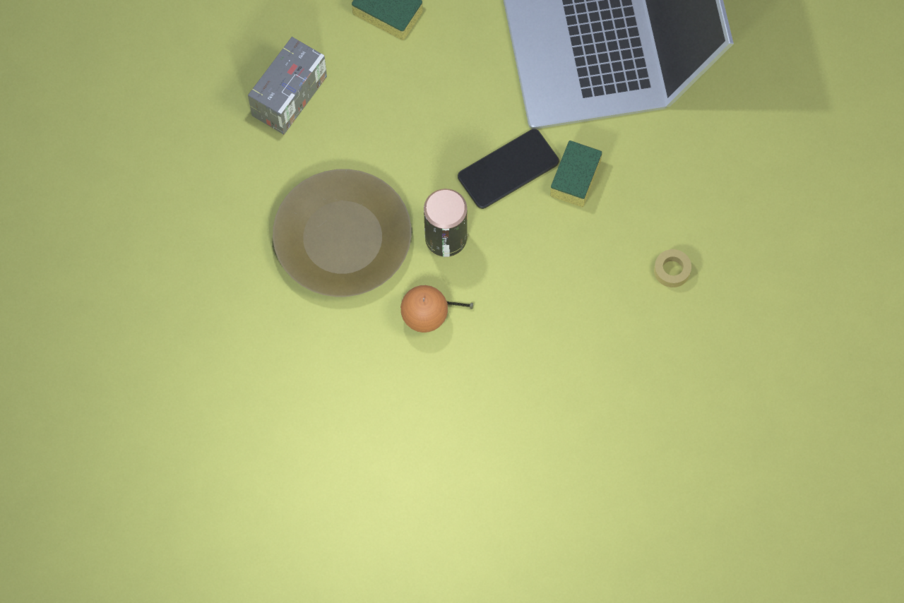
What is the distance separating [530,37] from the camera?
11.950 ft

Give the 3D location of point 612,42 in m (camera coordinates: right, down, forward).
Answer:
(0.260, -0.418, 3.637)

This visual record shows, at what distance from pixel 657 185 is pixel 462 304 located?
37.1cm

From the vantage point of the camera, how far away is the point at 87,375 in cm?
345.1

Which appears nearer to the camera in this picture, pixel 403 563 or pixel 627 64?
pixel 403 563

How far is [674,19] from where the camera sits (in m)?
3.574

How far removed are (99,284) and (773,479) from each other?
1.080 metres

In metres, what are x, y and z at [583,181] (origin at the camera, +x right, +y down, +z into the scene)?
(0.206, -0.188, 3.521)

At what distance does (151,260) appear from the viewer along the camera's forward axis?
11.545 ft

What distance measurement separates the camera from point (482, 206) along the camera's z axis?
3.540 m

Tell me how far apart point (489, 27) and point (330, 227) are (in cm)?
43.5

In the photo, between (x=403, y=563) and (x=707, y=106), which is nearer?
(x=403, y=563)

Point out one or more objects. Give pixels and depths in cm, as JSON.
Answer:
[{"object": "box", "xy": [287, 85], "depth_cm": 354.2}]

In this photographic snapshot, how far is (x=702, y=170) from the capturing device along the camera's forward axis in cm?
356.9

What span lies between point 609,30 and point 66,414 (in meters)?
1.066

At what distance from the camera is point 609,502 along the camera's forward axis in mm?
3374

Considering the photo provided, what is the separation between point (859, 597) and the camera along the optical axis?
10.889 feet
